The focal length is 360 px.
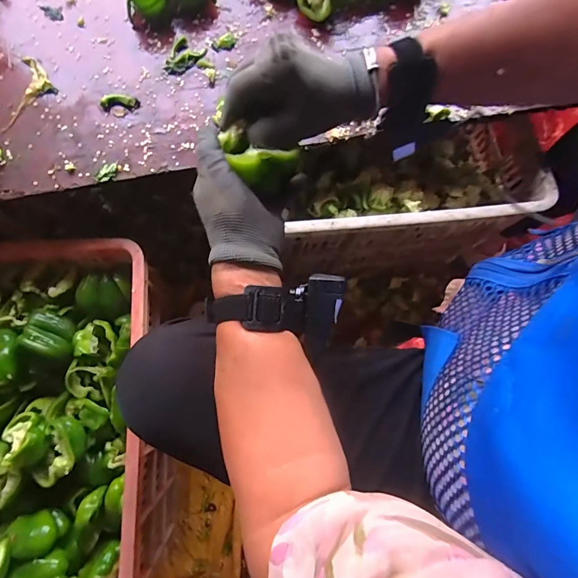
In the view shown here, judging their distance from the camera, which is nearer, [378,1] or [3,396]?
[3,396]

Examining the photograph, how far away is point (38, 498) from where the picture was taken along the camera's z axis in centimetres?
45.8

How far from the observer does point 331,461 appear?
0.26 m

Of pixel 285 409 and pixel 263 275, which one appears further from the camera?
pixel 263 275

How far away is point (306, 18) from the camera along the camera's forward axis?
0.54 metres

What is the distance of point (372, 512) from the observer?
194 millimetres

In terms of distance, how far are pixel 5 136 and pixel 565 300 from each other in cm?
61.1

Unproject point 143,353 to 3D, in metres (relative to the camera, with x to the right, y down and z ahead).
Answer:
(-0.142, 0.062, 0.335)

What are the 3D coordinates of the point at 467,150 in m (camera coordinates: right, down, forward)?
(0.339, -0.268, 0.744)

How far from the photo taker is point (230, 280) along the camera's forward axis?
11.39 inches

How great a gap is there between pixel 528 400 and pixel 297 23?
580 millimetres

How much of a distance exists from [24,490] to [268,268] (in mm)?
462

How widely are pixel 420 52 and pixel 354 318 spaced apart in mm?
520

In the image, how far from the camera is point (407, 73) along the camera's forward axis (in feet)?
1.01

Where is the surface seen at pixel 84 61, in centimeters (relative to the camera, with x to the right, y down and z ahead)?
(-29.3, -32.2, 48.5)

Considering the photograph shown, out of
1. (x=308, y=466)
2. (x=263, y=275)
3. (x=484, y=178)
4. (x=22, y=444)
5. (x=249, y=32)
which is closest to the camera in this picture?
(x=308, y=466)

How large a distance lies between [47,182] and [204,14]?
1.114 ft

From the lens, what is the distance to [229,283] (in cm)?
28.9

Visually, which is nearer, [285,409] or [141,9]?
[285,409]

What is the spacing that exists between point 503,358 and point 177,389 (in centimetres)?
25.5

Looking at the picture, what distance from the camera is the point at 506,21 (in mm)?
293

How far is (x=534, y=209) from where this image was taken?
0.57m

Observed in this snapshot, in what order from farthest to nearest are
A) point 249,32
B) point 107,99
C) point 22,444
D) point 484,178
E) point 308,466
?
1. point 484,178
2. point 249,32
3. point 107,99
4. point 22,444
5. point 308,466
